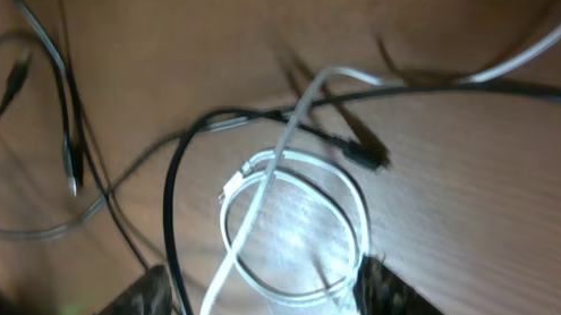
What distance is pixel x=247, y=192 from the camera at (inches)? Estimated at 9.6 inches.
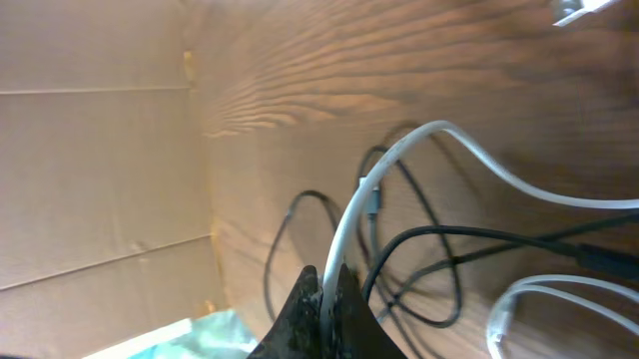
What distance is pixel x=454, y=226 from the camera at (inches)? Estimated at 8.7 inches.
